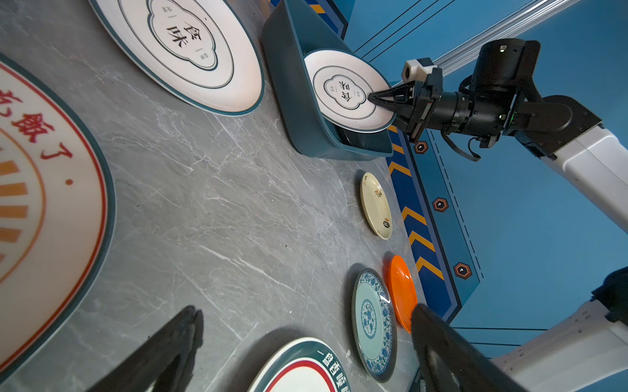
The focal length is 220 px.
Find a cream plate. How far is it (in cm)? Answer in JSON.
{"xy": [376, 206], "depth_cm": 54.8}
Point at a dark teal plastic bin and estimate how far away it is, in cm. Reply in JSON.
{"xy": [308, 125], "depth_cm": 30.2}
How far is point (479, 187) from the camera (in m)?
0.671
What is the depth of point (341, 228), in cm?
38.9
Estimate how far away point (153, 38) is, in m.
0.212
